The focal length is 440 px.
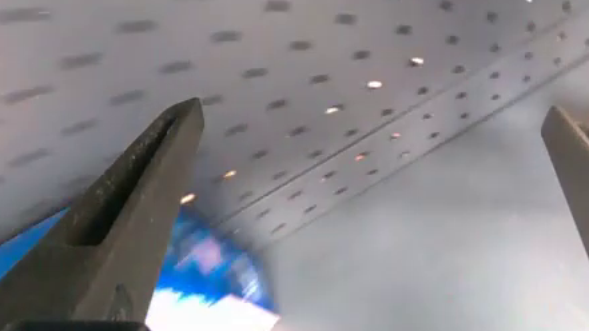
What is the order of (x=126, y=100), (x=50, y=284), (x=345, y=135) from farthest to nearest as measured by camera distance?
(x=345, y=135)
(x=126, y=100)
(x=50, y=284)

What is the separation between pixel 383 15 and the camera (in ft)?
0.704

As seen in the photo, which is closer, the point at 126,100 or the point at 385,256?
the point at 126,100

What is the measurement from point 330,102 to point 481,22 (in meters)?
0.098

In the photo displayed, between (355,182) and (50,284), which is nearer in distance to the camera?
(50,284)

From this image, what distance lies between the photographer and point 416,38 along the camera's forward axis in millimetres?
232

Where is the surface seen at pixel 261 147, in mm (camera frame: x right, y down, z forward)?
(-19, -11, 259)

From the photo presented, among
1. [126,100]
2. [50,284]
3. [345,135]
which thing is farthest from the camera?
[345,135]

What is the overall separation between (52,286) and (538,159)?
282 mm

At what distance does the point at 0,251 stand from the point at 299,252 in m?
0.172

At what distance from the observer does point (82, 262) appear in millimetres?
78

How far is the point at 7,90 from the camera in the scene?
0.180m

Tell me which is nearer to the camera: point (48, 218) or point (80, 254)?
point (80, 254)

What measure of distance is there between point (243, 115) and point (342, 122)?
0.206 ft

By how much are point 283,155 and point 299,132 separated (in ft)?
0.064

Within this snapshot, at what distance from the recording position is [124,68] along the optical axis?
19.4 centimetres

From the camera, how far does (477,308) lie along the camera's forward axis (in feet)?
0.814

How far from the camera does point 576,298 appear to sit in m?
0.229

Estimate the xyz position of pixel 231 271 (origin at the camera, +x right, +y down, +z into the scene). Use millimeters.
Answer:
(-37, 63, 270)

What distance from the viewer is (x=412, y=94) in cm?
26.4

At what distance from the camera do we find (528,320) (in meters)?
0.234

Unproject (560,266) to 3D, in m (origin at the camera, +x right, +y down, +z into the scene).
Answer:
(0.153, 0.058, 0.239)

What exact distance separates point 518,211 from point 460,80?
9.1cm
